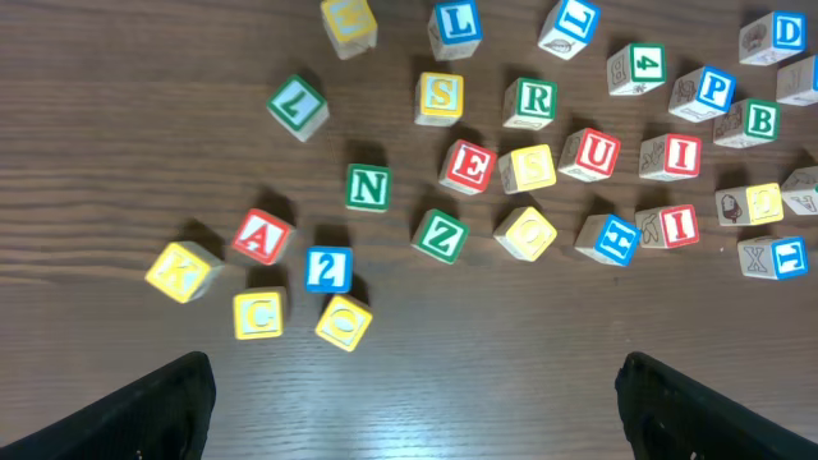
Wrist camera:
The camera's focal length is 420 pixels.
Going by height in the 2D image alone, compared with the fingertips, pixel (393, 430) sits lower.
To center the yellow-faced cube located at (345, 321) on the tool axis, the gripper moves 4.5 centimetres to the left and 10.9 centimetres down.
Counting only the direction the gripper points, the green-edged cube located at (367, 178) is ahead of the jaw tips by 20.2 centimetres.
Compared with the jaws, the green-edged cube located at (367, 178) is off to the left.
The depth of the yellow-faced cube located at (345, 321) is 28.4 centimetres.
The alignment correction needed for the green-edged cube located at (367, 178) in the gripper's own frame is 3.0 centimetres to the left and 2.2 centimetres down.
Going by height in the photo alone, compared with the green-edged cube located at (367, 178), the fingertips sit lower.
